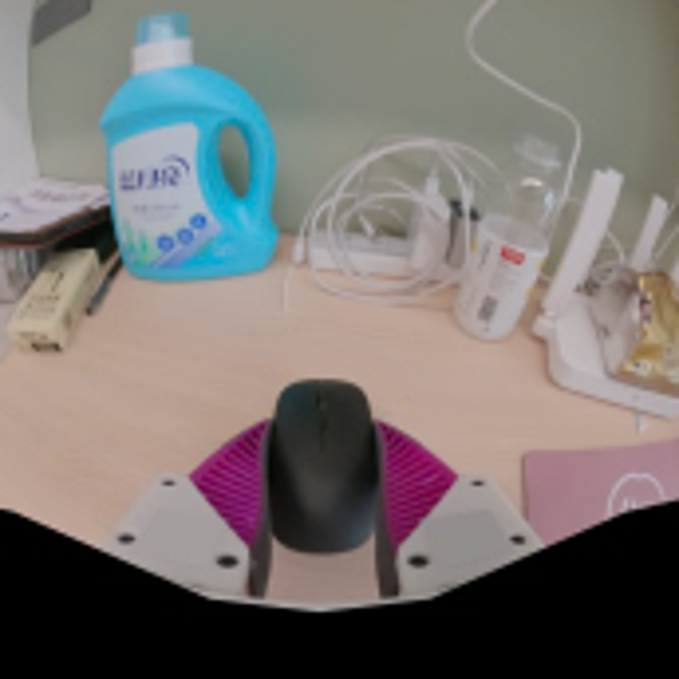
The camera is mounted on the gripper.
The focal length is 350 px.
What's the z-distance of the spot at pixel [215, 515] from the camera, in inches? 3.4 in
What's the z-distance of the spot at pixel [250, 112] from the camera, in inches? 9.9 in
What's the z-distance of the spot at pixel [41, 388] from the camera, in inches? 8.6 in
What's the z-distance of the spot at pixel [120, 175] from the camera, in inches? 9.8 in
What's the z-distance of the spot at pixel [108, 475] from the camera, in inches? 7.3 in
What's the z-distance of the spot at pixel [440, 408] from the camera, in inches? 10.1 in
